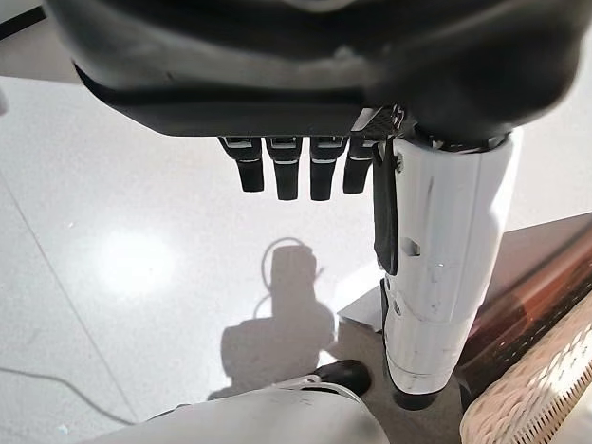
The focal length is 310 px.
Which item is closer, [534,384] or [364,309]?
[534,384]

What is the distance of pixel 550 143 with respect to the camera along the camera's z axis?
2.310 feet

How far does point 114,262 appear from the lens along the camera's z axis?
0.64 m

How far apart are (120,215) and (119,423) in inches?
15.39

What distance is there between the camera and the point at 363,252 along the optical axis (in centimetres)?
65.1

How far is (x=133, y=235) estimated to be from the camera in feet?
2.16

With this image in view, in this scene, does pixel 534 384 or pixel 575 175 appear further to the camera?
pixel 575 175

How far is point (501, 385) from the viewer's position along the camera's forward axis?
0.25 m

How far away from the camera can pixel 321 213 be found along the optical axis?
2.221 ft

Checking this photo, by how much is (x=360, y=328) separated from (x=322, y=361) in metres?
0.10

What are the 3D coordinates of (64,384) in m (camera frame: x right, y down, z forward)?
(-0.420, 0.295, 0.574)

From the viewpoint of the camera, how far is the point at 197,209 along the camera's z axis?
67.9 cm

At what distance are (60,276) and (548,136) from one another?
1122 millimetres

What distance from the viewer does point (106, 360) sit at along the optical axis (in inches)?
23.10

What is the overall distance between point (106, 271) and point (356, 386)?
53.6 cm

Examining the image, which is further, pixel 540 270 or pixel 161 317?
pixel 161 317

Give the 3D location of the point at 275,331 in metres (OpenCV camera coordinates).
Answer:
(-0.040, 0.214, 0.606)
